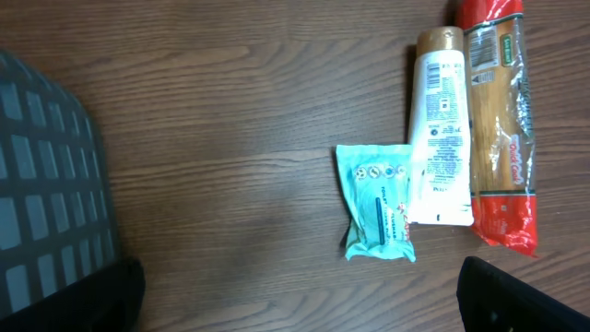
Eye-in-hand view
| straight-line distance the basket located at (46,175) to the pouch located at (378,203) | 284 mm |
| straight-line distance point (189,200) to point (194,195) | 8 mm |
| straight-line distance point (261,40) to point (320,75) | 77 mm |
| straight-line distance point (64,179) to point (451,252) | 395 mm |
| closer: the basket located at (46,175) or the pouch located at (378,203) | the basket |
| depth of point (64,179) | 221 mm |
